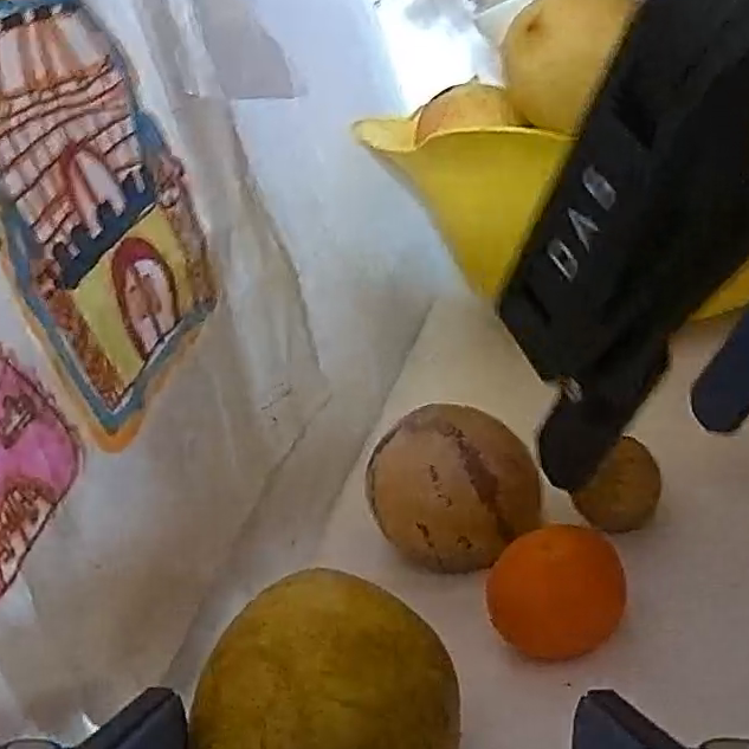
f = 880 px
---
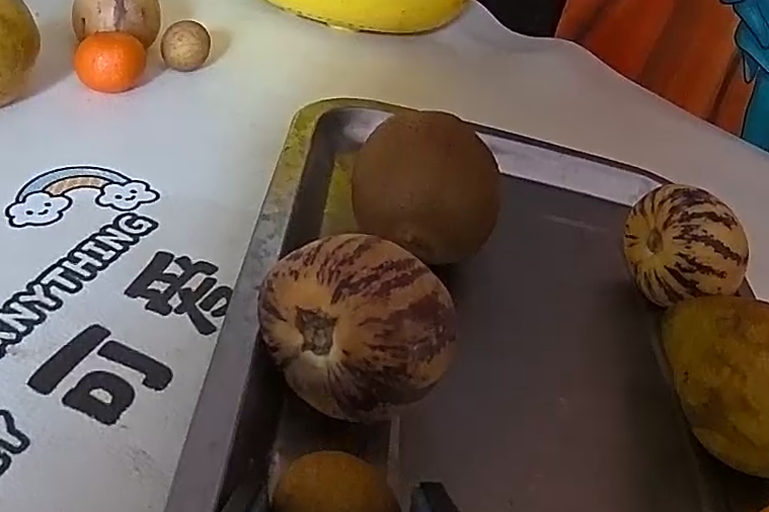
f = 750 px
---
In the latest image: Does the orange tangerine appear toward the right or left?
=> Left
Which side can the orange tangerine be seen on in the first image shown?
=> Right
